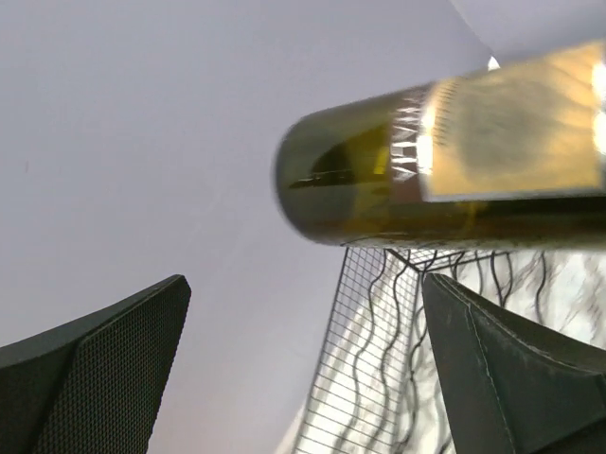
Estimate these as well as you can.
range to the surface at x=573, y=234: 13.5 centimetres
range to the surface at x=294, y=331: 64.4 centimetres
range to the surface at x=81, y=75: 48.0 centimetres
